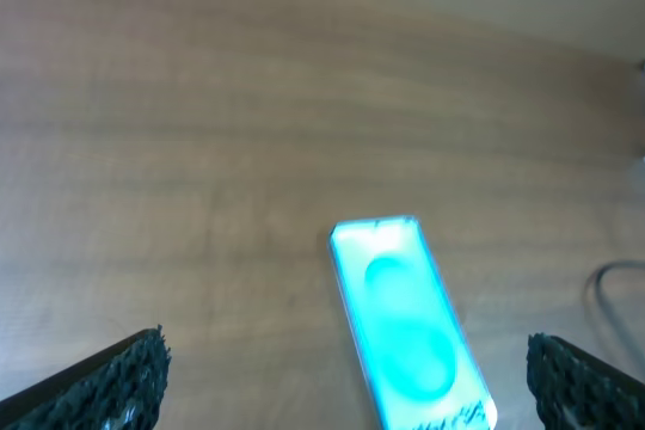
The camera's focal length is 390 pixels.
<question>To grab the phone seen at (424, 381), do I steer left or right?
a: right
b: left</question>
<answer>a: right</answer>
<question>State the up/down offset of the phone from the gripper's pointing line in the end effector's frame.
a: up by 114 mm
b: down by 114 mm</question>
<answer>b: down by 114 mm</answer>
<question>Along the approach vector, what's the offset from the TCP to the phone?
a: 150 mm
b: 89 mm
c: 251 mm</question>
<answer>b: 89 mm</answer>
